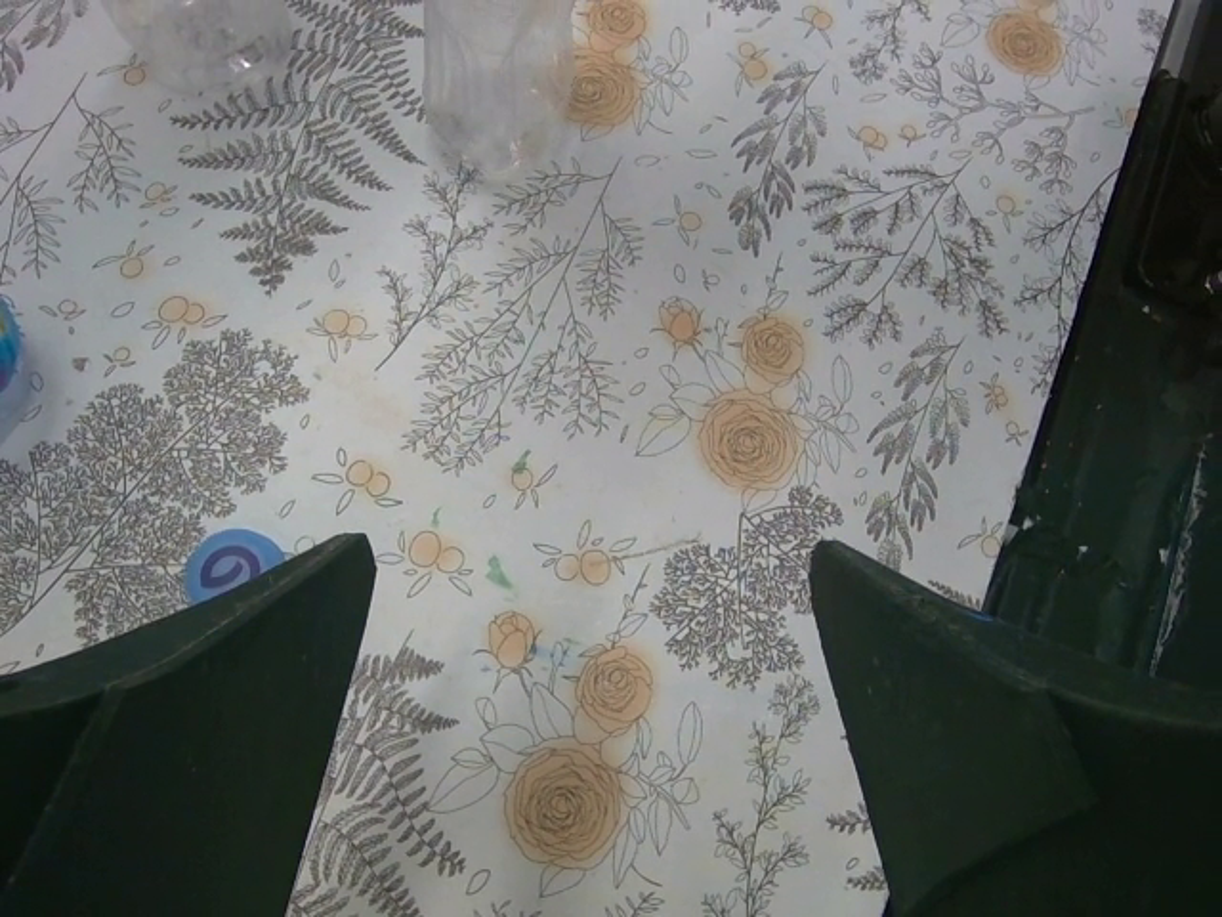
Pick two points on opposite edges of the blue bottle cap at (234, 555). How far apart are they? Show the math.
Physical size ≈ 3.0 cm
Opposite edges: (185, 580), (267, 539)
Size in the image = √((267 - 185)² + (580 - 539)²) = 92 px
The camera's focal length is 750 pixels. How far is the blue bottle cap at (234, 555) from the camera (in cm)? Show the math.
Distance = focal length · physical size / size in the image = 750 · 3.0 / 92 = 24.5 cm
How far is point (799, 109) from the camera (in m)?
0.337
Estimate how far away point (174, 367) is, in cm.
27.3
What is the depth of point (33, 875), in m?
0.065
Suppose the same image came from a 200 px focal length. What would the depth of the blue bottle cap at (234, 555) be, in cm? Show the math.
Distance = focal length · physical size / size in the image = 200 · 3.0 / 92 = 6.5 cm
